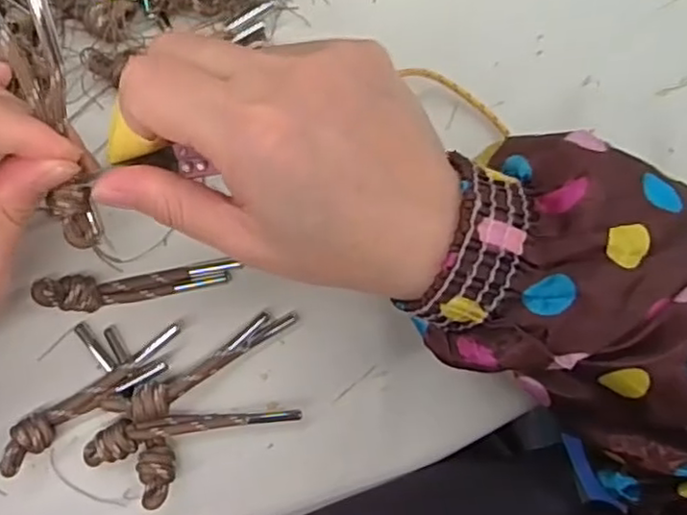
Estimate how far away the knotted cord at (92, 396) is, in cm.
28.6
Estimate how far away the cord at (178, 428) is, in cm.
29.2
